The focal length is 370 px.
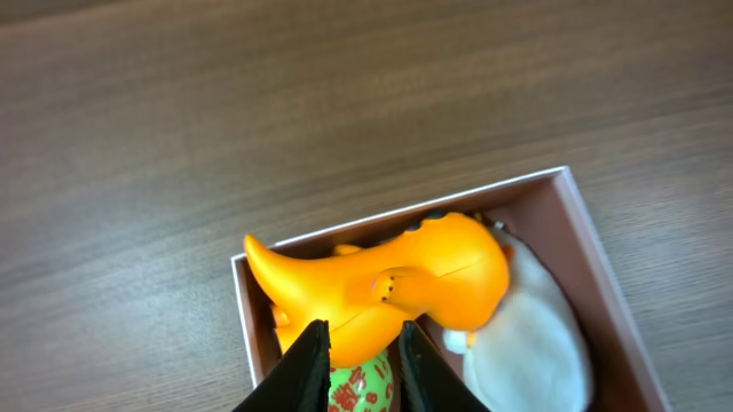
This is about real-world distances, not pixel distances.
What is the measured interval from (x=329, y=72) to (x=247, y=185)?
4.79 inches

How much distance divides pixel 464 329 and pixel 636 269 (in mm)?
176

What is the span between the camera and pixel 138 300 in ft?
0.937

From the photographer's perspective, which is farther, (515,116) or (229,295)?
(515,116)

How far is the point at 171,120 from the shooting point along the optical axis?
12.63 inches

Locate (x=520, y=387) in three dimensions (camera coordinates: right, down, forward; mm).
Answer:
(80, 94, 193)

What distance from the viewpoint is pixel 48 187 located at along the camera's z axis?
0.310 meters

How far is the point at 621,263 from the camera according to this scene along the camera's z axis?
0.281m

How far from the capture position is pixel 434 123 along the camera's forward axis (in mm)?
312

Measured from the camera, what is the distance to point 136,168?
312 millimetres

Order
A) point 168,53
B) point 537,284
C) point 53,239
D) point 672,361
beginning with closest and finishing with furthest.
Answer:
point 537,284, point 672,361, point 53,239, point 168,53

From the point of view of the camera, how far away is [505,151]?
304 mm

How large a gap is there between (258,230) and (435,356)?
0.804 ft

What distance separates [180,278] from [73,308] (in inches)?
3.36

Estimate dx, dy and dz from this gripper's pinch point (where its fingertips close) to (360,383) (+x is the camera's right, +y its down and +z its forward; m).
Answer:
(-0.003, 0.063, 0.106)

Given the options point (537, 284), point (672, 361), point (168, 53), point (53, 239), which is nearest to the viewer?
point (537, 284)

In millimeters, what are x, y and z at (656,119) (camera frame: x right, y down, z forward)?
(241, -73, 307)

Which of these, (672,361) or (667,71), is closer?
(672,361)

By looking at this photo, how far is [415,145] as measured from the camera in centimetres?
30.8

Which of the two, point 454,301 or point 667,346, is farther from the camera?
point 667,346

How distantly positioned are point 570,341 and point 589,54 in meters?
0.257

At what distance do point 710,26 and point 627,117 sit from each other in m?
0.121

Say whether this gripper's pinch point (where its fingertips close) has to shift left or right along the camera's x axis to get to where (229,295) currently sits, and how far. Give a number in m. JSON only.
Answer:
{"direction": "left", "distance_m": 0.105}

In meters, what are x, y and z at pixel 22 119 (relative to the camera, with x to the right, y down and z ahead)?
(-0.306, -0.078, 0.326)

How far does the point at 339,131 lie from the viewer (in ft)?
1.028

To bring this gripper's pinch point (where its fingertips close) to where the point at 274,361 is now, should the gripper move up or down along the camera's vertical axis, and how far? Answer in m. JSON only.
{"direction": "down", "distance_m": 0.051}

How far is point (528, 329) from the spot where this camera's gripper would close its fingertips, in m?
0.139
